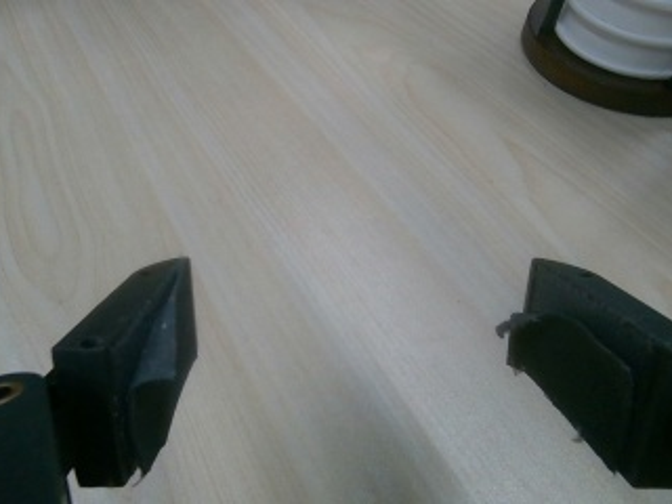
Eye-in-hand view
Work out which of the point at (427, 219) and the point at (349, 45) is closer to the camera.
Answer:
the point at (427, 219)
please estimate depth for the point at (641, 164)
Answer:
20.5 cm
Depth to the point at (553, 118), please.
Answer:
22.1 cm
